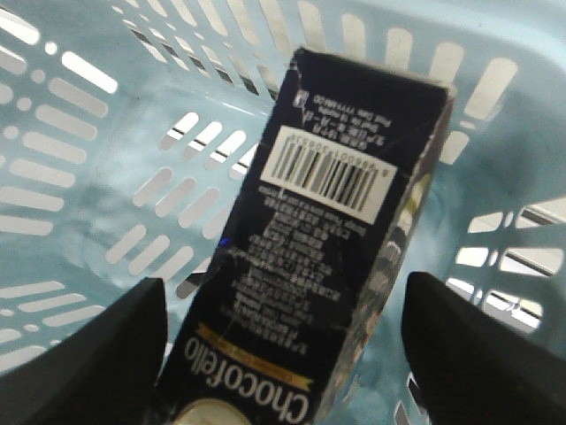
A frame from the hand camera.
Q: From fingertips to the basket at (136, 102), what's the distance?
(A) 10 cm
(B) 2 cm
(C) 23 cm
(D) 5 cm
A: C
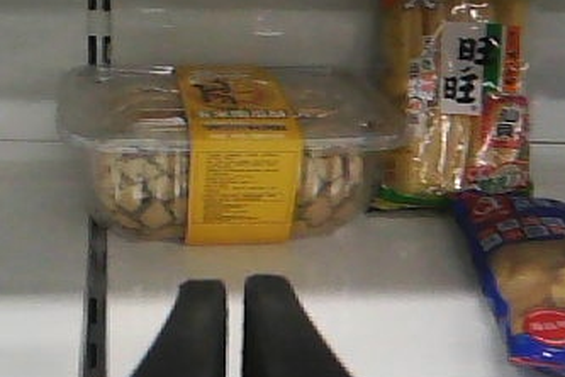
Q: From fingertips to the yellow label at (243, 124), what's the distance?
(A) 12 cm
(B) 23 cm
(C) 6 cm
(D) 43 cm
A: D
